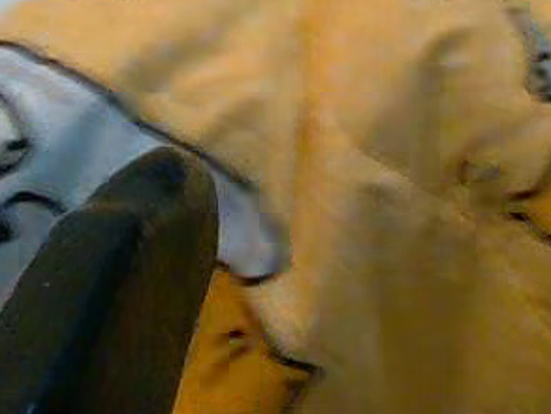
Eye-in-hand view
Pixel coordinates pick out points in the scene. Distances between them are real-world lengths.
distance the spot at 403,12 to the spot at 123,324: 0.38 metres
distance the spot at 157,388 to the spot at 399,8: 0.38 metres
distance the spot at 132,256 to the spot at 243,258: 0.37 metres
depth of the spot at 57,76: 0.45 metres
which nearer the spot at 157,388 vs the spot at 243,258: the spot at 157,388
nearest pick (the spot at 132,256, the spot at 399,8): the spot at 132,256
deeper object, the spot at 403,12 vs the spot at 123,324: the spot at 403,12
